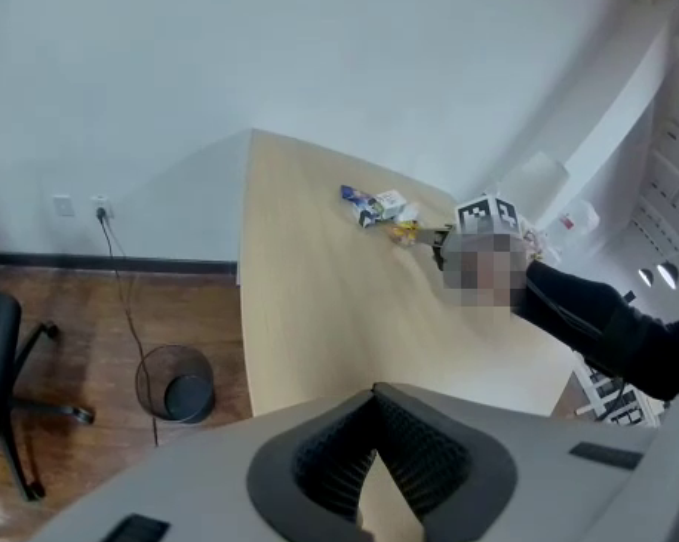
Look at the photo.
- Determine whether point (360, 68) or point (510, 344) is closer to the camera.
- point (510, 344)
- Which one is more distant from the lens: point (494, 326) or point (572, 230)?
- point (572, 230)
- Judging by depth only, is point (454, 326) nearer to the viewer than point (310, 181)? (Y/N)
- Y
